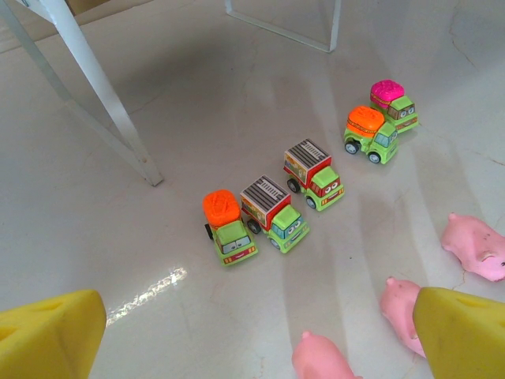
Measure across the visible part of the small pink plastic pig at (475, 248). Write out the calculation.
True size ≈ 3.4 cm
Edge pixels: (466, 270), (486, 224)
Size in pixels = √((486 - 466)² + (270 - 224)²) = 50 px
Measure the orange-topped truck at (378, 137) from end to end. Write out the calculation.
True size ≈ 4.8 cm
Edge pixels: (346, 125), (397, 145)
Size in pixels = √((397 - 346)² + (145 - 125)²) = 55 px
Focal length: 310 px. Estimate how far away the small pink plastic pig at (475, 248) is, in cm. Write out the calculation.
Distance = focal length · true size / size in pixels = 310 · 3.4 / 50 = 21.1 cm
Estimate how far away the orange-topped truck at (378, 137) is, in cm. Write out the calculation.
Distance = focal length · true size / size in pixels = 310 · 4.8 / 55 = 27.1 cm
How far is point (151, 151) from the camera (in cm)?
32.2
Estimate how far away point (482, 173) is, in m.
0.266
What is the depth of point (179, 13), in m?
0.514
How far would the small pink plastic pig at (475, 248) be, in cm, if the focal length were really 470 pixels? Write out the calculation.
Distance = focal length · true size / size in pixels = 470 · 3.4 / 50 = 32.0 cm
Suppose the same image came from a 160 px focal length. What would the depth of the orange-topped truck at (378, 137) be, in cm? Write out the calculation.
Distance = focal length · true size / size in pixels = 160 · 4.8 / 55 = 14.0 cm
